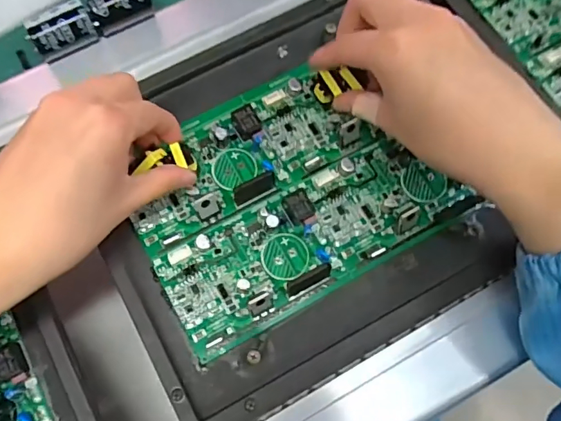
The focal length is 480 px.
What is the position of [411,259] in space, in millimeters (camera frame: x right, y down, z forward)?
(85, 32, 320)

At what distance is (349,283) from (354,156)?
0.089 m

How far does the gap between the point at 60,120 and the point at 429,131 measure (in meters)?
0.189

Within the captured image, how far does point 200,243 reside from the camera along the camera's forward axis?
0.303m

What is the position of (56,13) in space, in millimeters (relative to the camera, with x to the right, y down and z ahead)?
(-154, -136, 320)

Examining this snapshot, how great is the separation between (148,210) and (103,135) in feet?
0.327

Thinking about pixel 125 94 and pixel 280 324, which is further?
pixel 280 324

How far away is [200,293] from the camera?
305 mm

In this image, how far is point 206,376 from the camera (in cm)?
28.9

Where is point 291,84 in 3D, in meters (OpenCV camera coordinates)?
(0.007, -0.090, 0.342)

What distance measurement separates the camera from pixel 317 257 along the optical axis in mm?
316

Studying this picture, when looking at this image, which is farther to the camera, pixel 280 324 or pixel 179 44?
pixel 179 44

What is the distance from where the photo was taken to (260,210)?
322 mm

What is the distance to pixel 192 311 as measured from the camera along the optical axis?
300mm

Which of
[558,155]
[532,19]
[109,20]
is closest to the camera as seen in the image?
[558,155]

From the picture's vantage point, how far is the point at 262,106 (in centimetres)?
34.5

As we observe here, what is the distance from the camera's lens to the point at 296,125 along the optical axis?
13.49 inches

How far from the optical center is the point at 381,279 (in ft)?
1.037

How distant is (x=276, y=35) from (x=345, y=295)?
19.8 centimetres

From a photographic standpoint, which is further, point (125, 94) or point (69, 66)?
point (69, 66)

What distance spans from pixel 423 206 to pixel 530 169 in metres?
0.094

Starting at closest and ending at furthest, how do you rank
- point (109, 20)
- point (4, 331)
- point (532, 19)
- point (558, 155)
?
point (558, 155), point (4, 331), point (109, 20), point (532, 19)

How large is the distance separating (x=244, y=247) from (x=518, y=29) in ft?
0.870
